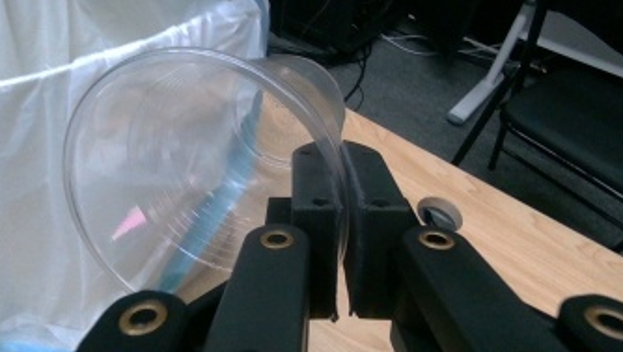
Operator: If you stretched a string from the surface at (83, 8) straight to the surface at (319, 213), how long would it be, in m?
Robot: It comes to 0.314 m.
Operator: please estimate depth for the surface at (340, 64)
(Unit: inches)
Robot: I'd say 72.0 in.
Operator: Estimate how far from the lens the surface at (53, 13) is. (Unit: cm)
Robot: Estimated at 29.0 cm.
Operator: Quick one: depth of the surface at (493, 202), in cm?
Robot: That's 47.5 cm.
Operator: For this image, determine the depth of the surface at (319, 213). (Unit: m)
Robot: I'd estimate 0.080 m.
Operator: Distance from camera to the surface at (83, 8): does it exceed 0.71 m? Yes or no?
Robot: no
